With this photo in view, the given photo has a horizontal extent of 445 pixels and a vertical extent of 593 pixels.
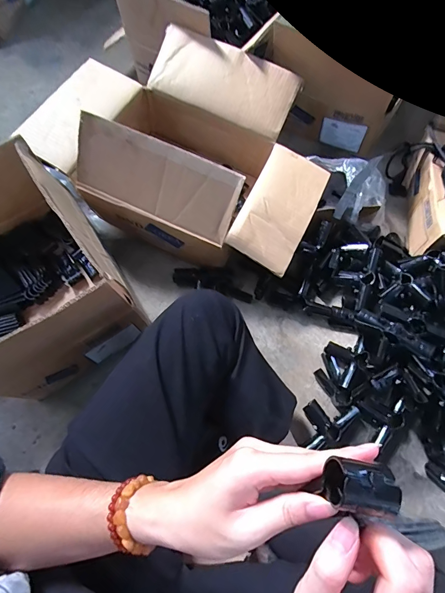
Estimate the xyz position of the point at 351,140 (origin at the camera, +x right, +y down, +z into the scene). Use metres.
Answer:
(0.317, -0.384, 0.849)

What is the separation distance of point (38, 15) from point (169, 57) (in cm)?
81.4

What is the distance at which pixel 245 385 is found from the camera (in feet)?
1.703

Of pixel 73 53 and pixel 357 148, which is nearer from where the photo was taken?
pixel 357 148

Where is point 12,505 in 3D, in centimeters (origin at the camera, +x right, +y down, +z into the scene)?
(-18.1, 18.0, 29.8)

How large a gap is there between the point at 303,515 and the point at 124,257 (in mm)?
681

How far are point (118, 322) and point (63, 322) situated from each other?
118 mm

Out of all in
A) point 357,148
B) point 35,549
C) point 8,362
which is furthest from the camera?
point 357,148

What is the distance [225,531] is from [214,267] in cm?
56.5

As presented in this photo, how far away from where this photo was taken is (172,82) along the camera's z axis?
75.6 centimetres

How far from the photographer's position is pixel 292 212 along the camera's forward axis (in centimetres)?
69.5

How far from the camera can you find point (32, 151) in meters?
0.619

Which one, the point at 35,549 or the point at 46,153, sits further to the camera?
the point at 46,153

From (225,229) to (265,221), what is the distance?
9.3 centimetres

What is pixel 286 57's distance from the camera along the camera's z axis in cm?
75.8

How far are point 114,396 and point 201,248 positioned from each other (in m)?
0.365

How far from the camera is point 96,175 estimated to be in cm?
63.7

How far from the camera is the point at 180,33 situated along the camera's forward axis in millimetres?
748

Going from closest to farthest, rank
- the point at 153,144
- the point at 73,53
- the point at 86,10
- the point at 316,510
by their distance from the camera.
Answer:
the point at 316,510 → the point at 153,144 → the point at 73,53 → the point at 86,10

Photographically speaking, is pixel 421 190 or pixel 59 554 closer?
pixel 59 554

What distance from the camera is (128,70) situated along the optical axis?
102.9cm

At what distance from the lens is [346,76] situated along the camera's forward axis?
0.759 m

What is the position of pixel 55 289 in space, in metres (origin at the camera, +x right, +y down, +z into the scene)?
(-0.322, -0.014, 0.669)
